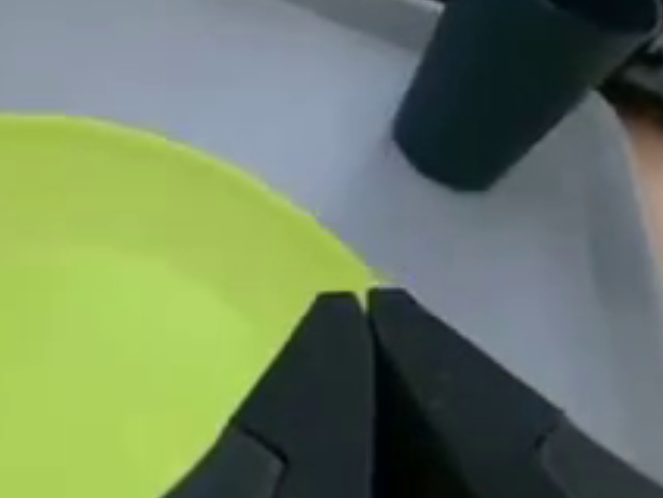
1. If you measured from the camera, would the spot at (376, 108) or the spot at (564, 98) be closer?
The spot at (564, 98), it seems.
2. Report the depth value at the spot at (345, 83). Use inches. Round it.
The depth is 19 inches.
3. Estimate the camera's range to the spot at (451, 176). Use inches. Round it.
The camera is 18 inches from the spot at (451, 176).
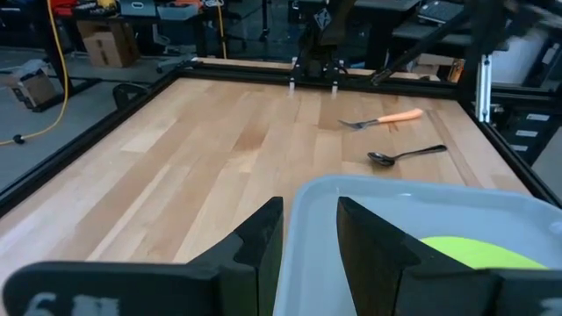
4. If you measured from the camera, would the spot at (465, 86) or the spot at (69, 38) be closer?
The spot at (465, 86), it seems.
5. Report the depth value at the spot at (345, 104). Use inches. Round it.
The depth is 26 inches.
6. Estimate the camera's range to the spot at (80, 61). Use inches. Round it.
The camera is 143 inches from the spot at (80, 61).
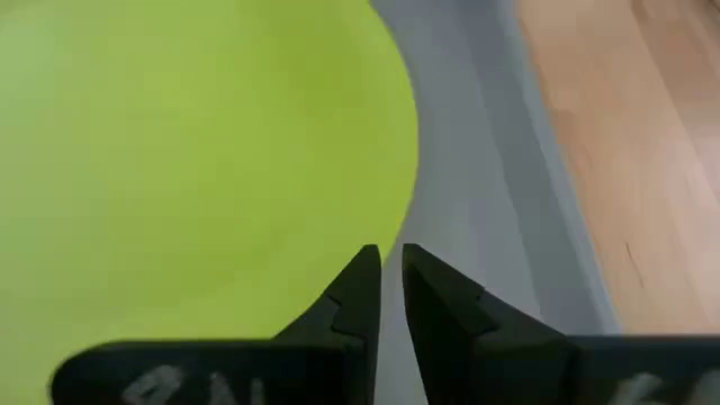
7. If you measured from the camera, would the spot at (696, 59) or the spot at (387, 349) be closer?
The spot at (387, 349), it seems.
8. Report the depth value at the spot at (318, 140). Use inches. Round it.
The depth is 7 inches.
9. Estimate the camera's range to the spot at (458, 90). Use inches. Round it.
The camera is 8 inches from the spot at (458, 90).
